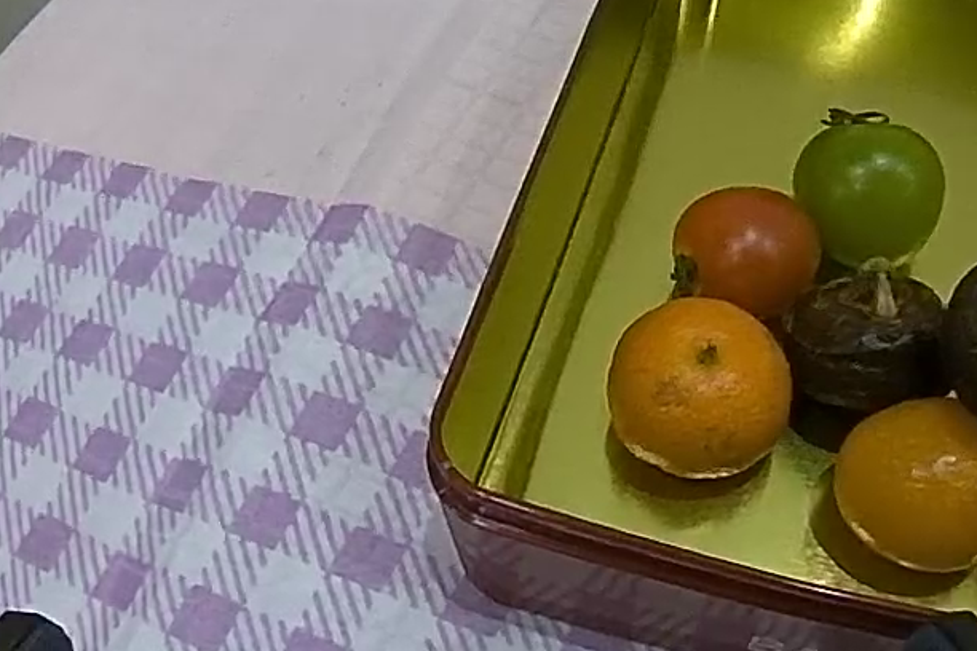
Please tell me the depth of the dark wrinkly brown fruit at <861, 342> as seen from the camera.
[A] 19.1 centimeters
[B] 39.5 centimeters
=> A
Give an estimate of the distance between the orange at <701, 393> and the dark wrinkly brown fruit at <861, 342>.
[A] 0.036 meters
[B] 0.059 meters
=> A
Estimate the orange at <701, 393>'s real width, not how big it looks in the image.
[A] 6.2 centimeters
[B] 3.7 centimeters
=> B
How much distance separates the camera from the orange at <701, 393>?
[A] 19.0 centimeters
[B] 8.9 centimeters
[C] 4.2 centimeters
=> A
